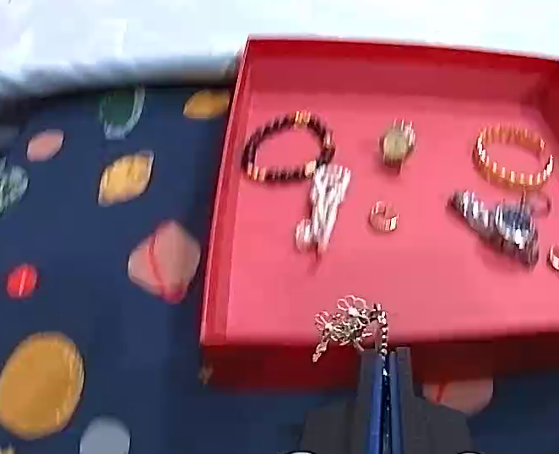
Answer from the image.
Looking through the camera, the point at x=22, y=217 is about 30.4 centimetres away.
From the lens, the point at x=29, y=428 is about 21.1 centimetres away.
From the camera's viewpoint, the farther of the point at x=266, y=240 and the point at x=327, y=438 is the point at x=266, y=240.
In this image, the depth of the point at x=71, y=185 is roughly 32.3 centimetres.
